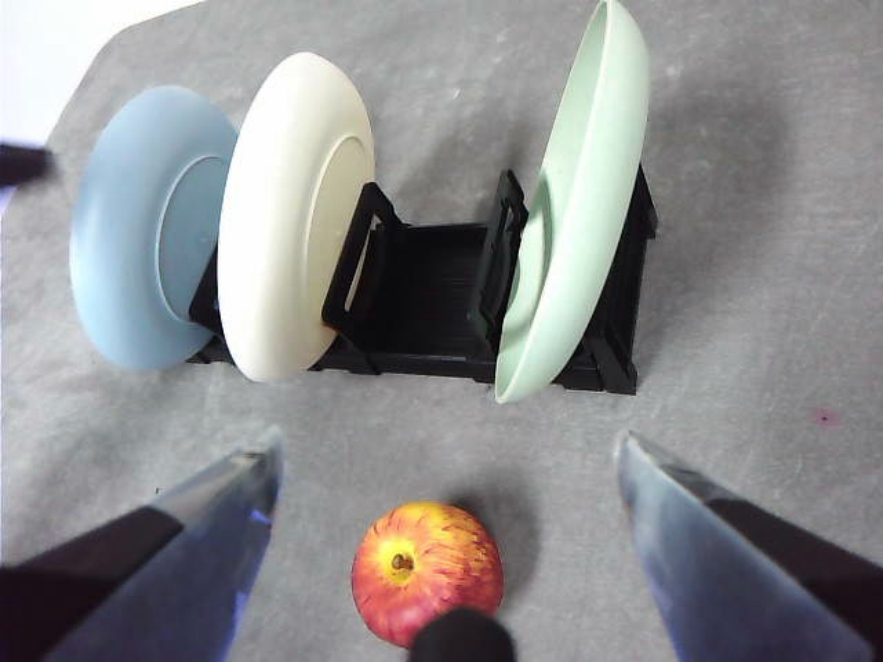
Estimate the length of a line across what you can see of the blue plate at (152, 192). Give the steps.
Physical size ~ 18.5 cm
Edge pixels: (131, 369), (165, 86)
Size in pixels = sqrt((165 - 131)**2 + (369 - 86)**2) = 285 px
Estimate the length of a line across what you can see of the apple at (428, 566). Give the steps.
Physical size ~ 7.3 cm
Edge pixels: (353, 596), (492, 542)
Size in pixels = sqrt((492 - 353)**2 + (596 - 542)**2) = 149 px
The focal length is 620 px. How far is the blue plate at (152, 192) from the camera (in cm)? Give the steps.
Distance from the camera = focal length * physical size / size in pixels = 620 * 18.5 / 285 = 40.2 cm
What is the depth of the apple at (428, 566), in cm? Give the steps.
Distance from the camera = focal length * physical size / size in pixels = 620 * 7.3 / 149 = 30.4 cm
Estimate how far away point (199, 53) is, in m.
0.77
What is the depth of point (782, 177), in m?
0.37
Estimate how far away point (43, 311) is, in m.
0.66
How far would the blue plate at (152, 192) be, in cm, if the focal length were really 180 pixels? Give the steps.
Distance from the camera = focal length * physical size / size in pixels = 180 * 18.5 / 285 = 11.7 cm
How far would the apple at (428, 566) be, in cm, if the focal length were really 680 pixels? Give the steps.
Distance from the camera = focal length * physical size / size in pixels = 680 * 7.3 / 149 = 33.3 cm
